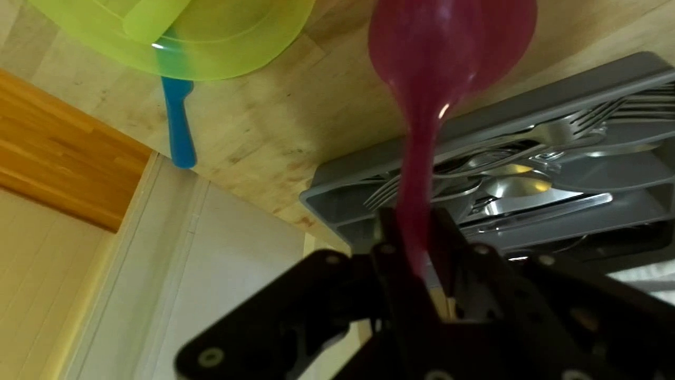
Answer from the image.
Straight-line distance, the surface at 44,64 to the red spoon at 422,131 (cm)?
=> ~31.6 cm
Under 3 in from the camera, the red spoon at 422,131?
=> no
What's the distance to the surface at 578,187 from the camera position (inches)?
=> Its depth is about 13.9 in.
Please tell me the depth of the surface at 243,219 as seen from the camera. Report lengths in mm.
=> It's roughly 2081 mm from the lens.
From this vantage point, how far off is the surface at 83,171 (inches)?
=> Its depth is about 77.0 in.
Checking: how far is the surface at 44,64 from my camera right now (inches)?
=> I'd estimate 12.0 in.
